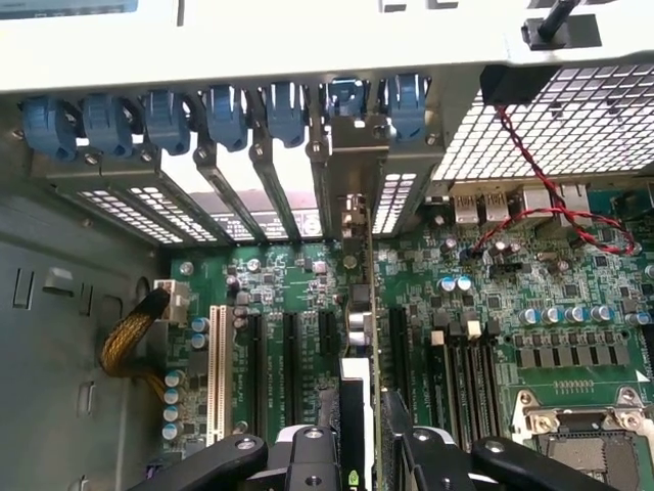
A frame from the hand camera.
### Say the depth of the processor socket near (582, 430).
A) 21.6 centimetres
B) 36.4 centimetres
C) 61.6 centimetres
A

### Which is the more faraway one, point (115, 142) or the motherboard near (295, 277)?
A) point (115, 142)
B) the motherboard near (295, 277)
B

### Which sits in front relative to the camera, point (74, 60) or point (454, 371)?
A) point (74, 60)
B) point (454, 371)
A

